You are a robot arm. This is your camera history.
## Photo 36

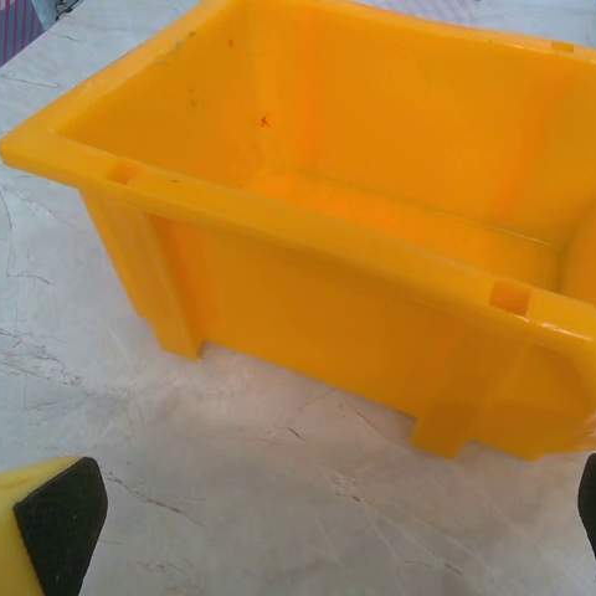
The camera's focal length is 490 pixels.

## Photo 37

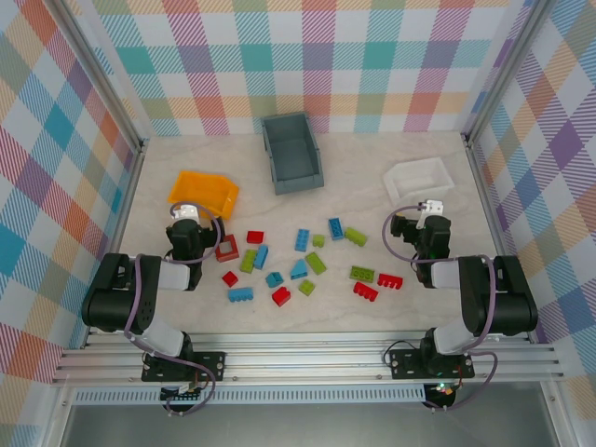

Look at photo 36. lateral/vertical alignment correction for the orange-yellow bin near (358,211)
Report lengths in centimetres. 0.9cm right and 1.2cm up
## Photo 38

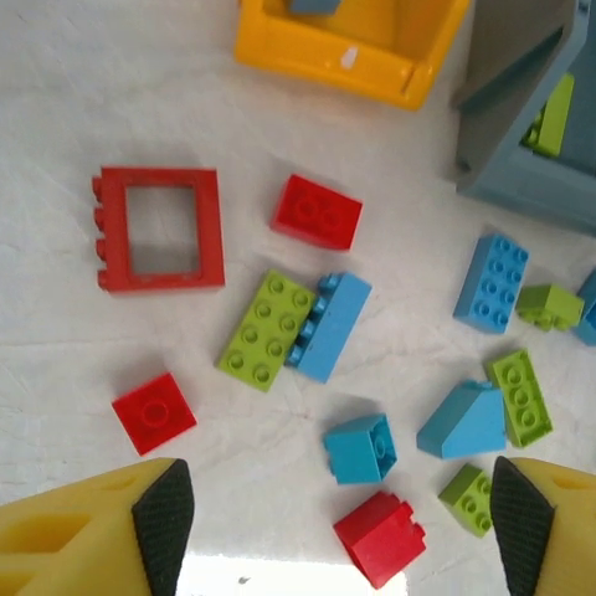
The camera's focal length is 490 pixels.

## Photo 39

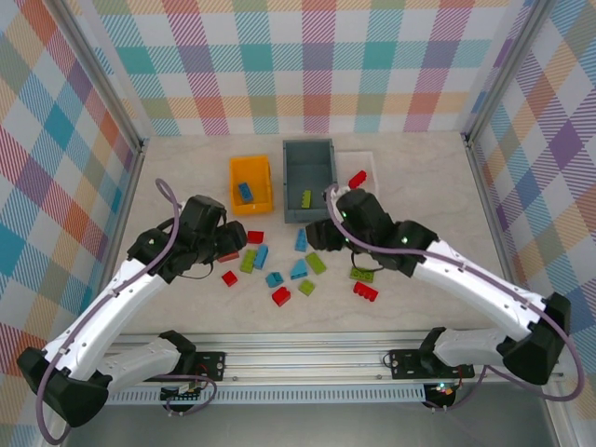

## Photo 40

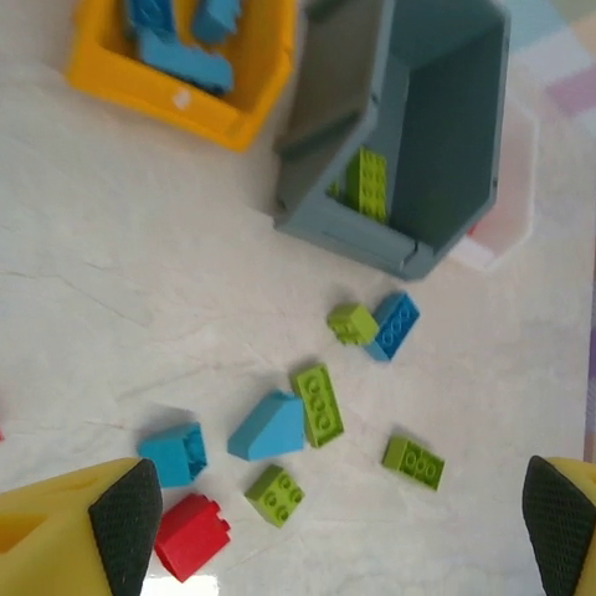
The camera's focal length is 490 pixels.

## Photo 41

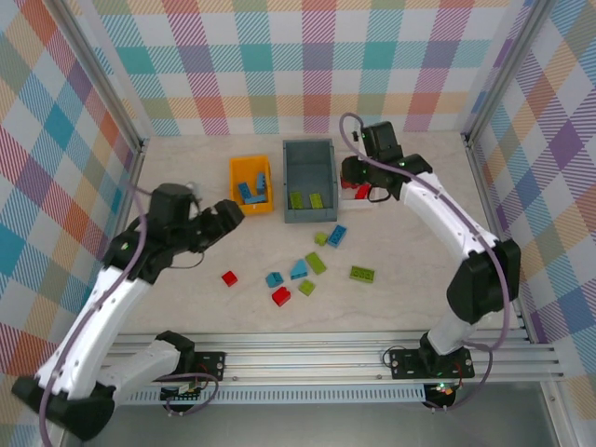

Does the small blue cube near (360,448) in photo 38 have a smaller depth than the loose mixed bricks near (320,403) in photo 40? yes
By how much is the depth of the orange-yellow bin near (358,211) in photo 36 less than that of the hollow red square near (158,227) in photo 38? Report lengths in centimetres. 6.0cm
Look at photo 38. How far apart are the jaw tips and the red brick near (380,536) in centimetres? roughly 21.1cm
